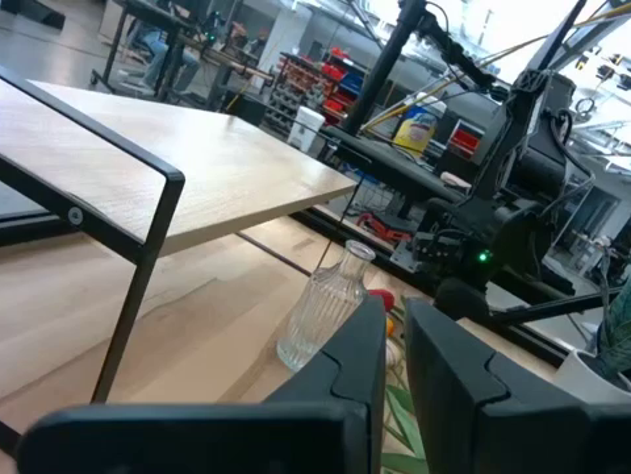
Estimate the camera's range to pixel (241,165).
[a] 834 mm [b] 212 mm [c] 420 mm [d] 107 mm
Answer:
[c] 420 mm
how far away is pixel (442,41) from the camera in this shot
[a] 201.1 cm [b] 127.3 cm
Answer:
[b] 127.3 cm
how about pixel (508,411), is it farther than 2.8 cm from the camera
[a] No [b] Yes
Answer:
[b] Yes
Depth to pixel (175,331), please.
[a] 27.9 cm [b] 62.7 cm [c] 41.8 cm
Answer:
[c] 41.8 cm
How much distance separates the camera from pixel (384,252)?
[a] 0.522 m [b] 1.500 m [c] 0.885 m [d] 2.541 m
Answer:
[c] 0.885 m
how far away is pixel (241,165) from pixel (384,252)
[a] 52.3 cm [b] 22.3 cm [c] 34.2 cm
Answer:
[a] 52.3 cm
